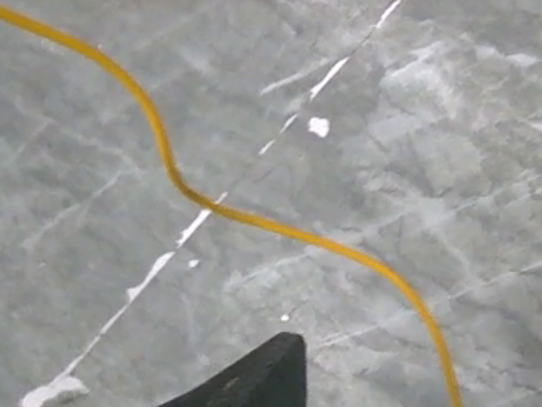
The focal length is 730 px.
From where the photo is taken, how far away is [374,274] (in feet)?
0.723

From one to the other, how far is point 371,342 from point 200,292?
6.0 centimetres

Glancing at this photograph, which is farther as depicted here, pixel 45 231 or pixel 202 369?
pixel 45 231

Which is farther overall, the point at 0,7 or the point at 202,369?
the point at 0,7

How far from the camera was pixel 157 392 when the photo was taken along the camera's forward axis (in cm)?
25.1

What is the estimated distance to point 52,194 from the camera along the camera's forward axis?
10.80 inches

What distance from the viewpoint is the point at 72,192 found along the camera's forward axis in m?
0.271

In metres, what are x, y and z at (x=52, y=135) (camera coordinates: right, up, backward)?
(-0.072, 0.022, -0.276)

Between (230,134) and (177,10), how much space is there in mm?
46

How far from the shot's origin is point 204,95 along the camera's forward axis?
0.822ft

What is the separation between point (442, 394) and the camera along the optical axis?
208 mm

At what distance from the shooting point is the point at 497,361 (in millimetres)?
201

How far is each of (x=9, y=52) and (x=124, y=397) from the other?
0.418 ft

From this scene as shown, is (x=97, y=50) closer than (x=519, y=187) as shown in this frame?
No

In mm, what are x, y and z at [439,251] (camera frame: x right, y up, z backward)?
(50, -14, -212)

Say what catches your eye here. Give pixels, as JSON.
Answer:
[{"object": "orange strand", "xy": [164, 157]}]

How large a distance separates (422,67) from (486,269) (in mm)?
64

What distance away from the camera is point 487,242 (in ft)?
0.673
